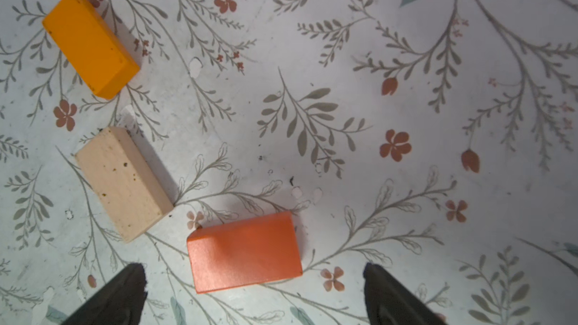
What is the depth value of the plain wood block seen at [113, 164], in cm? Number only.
13.8
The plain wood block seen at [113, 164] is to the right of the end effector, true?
no
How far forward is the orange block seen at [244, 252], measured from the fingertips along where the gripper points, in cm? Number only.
2.9
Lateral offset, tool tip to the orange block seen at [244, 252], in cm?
left 0.4
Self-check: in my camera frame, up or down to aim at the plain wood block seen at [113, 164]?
up
